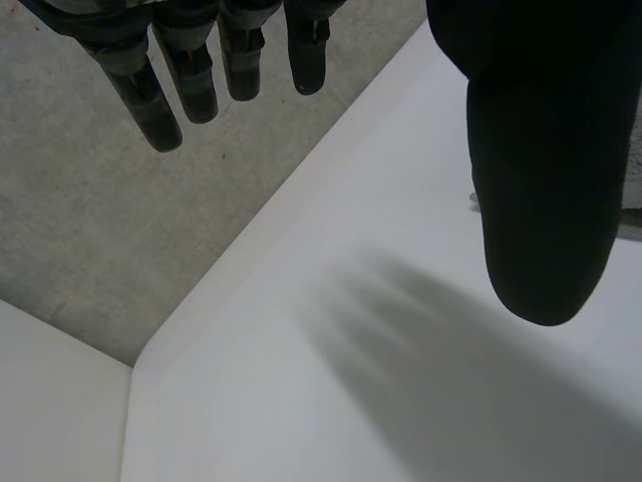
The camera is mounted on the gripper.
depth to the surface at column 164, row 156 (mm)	588
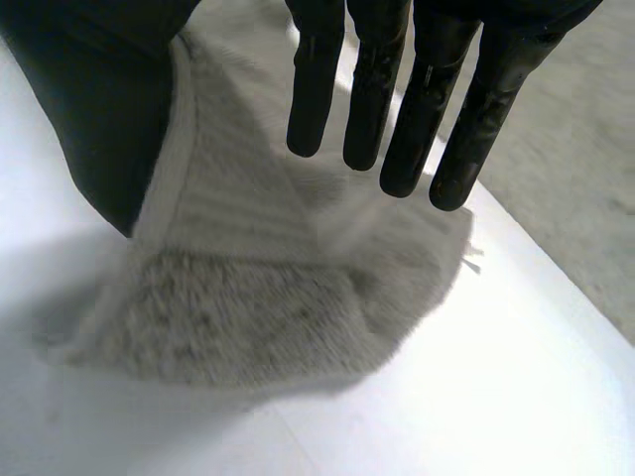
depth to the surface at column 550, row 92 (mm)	526
